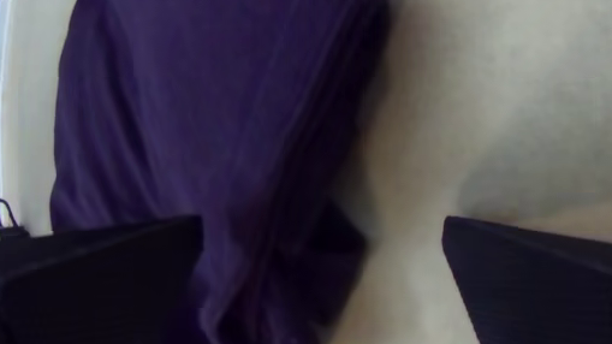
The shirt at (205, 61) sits 13 centimetres from the camera.
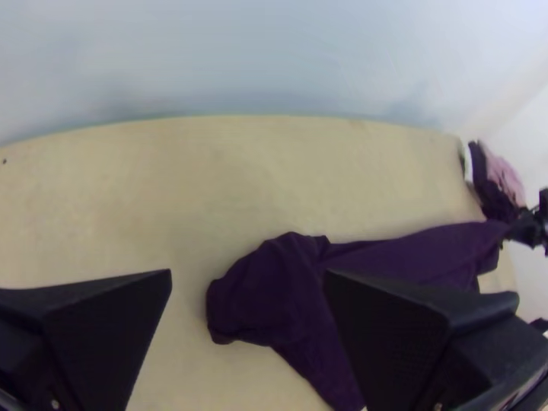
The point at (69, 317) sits 4 centimetres from the camera.
